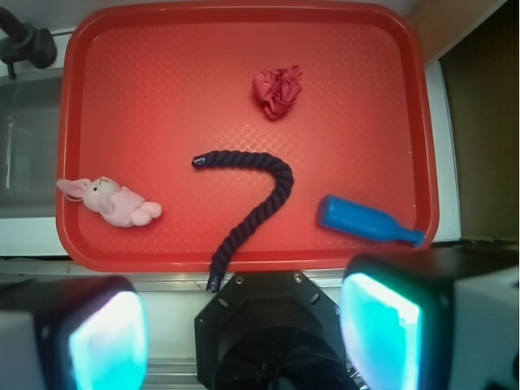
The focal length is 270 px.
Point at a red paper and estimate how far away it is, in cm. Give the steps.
Location: (278, 90)
Edges: (275, 69), (283, 115)
Span in the image = sqrt((283 - 275)^2 + (115 - 69)^2) = 47 px
Real span ≈ 5.1 cm
Distance from the camera = focal length * real span / span in the image = 270 * 5.1 / 47 = 29.3 cm
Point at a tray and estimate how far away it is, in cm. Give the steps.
Location: (163, 73)
Edges: (60, 140), (430, 130)
Span in the image = sqrt((430 - 60)^2 + (140 - 130)^2) = 370 px
Real span ≈ 40.9 cm
Distance from the camera = focal length * real span / span in the image = 270 * 40.9 / 370 = 29.8 cm
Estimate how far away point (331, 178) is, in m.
0.29
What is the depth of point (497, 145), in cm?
24.9
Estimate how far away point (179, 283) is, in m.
0.28
